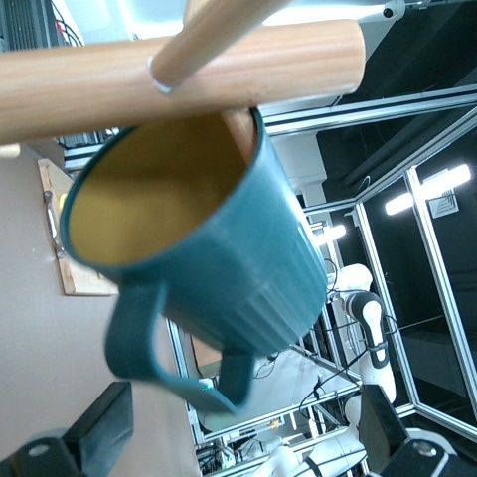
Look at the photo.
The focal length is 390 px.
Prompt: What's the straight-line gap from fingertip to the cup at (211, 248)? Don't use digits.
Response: eight centimetres

